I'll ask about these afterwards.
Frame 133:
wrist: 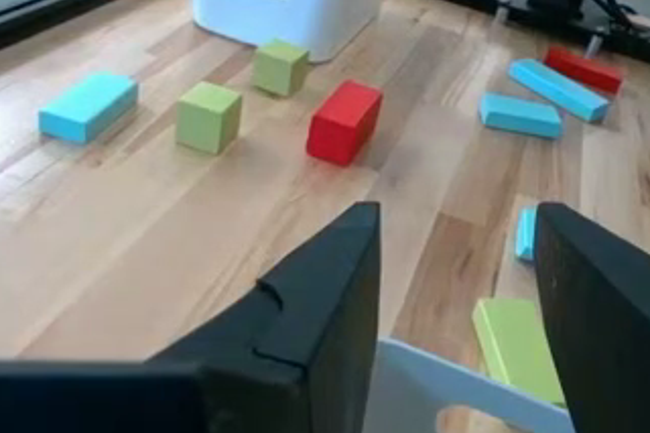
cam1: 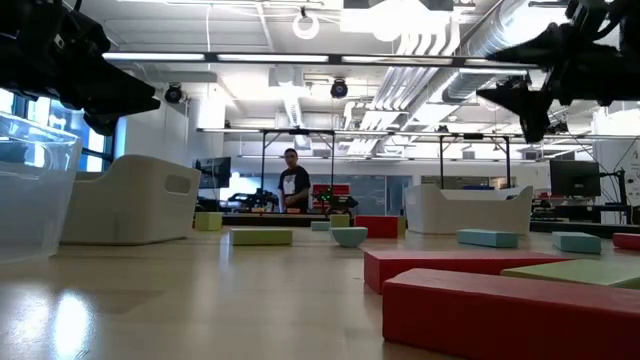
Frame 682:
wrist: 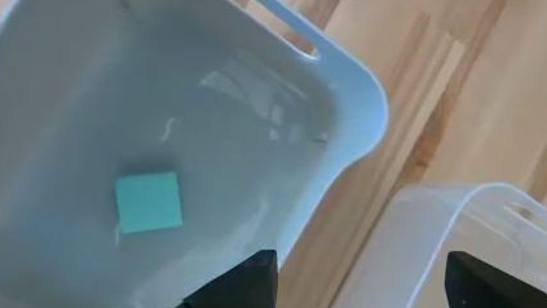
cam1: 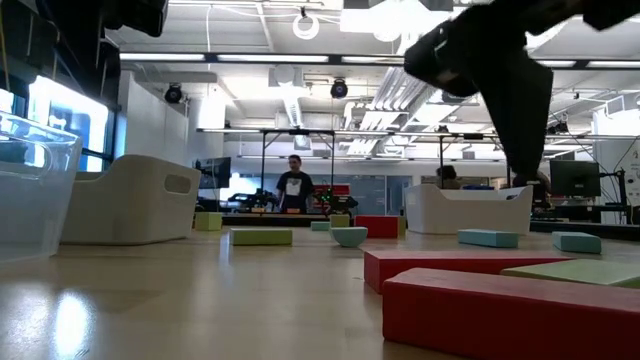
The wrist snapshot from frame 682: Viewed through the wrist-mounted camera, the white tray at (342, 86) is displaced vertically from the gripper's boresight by 1.5 inches up.
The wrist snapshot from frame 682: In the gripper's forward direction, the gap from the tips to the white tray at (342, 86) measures 4.2 inches.
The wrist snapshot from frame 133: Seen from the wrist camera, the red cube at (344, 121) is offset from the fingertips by 2.0 inches left.
